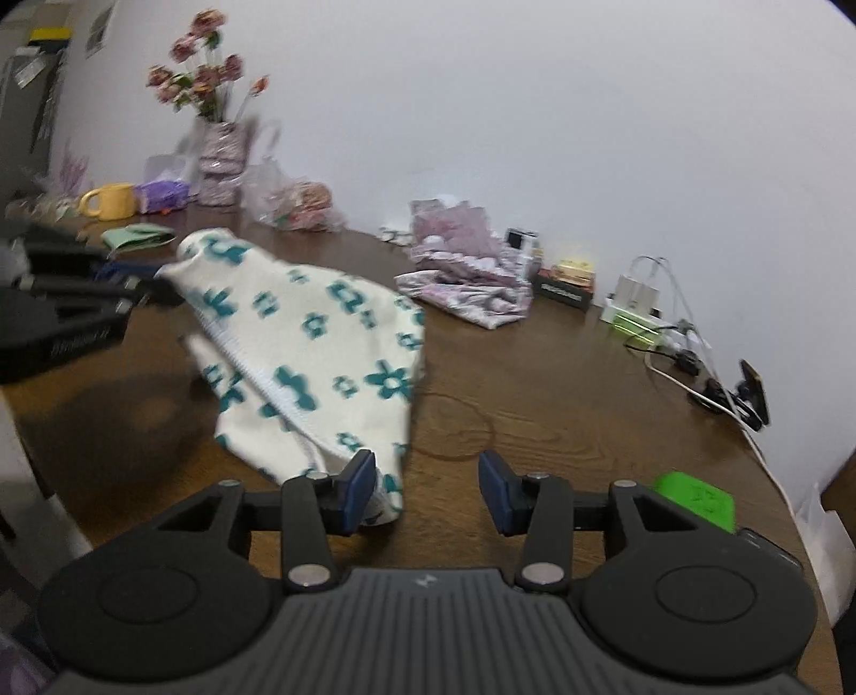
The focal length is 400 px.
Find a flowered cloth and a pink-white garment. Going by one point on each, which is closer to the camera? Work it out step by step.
Flowered cloth: pixel (301, 387), depth ≈ 21.8 cm
Pink-white garment: pixel (468, 273), depth ≈ 53.2 cm
Comparison: 21.8 < 53.2
Closer to the camera: flowered cloth
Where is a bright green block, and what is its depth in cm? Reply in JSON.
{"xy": [705, 500], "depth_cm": 19.1}
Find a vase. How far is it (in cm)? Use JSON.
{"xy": [224, 143], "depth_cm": 86.6}
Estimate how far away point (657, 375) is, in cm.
48.2
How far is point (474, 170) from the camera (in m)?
0.76
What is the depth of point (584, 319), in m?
0.63
